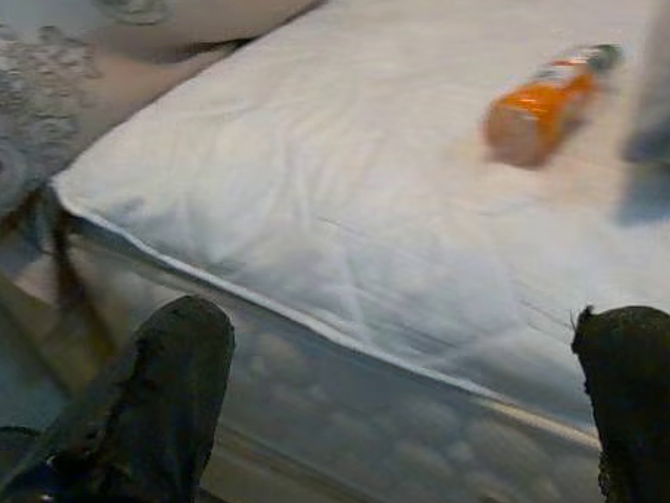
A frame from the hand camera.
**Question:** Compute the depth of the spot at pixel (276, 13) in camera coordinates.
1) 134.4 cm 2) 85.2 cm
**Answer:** 2

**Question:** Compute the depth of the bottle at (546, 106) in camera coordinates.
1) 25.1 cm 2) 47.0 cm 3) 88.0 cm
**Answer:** 2

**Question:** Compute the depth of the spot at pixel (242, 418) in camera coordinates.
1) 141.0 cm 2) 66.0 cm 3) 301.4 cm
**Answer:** 2

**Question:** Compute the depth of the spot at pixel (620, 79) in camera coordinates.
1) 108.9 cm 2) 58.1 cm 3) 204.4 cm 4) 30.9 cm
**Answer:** 2

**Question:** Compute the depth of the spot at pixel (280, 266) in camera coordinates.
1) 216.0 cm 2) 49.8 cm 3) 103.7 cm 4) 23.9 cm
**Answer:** 2

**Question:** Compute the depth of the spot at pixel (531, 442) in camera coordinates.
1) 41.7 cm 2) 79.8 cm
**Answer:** 1

